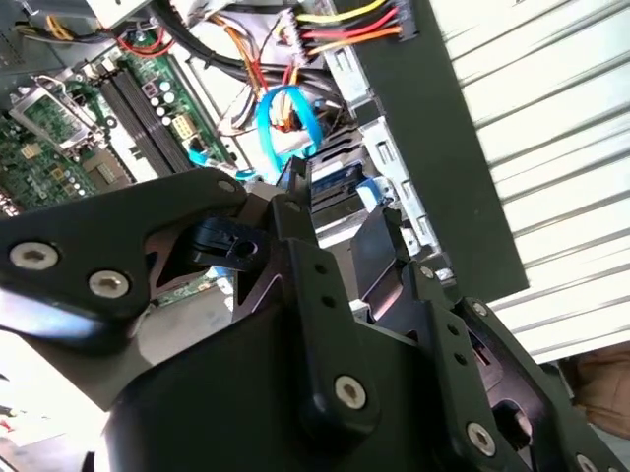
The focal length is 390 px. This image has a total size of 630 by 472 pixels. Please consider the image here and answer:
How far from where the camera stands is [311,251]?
0.308 feet

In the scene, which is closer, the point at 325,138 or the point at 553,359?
the point at 325,138

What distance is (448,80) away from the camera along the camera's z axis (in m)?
0.17

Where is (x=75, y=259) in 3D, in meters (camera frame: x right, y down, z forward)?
(-0.041, 0.004, 0.066)

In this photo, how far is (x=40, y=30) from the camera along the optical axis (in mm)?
325

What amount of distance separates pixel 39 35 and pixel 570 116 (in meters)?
0.46

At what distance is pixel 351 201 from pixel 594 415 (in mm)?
779

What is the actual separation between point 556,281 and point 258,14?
39.6cm

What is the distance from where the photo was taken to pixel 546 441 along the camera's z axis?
84mm

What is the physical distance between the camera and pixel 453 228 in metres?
0.21

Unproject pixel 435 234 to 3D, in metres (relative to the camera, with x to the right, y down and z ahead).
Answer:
(0.066, 0.000, 0.210)

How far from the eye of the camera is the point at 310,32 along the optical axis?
17.1cm

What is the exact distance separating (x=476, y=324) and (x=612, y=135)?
0.33 meters

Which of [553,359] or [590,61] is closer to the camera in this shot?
[590,61]

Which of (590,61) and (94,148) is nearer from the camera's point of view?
(590,61)

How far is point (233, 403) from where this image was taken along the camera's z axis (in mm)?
60

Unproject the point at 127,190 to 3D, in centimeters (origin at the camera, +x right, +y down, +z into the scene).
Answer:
(-4.2, -1.0, 8.7)

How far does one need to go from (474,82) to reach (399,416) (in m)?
0.33

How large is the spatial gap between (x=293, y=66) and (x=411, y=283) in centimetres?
21.4

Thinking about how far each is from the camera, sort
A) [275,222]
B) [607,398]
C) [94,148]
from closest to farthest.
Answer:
[275,222], [94,148], [607,398]

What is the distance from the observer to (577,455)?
0.08 m

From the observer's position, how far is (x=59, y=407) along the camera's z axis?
0.06 m

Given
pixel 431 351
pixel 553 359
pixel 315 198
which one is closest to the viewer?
pixel 431 351
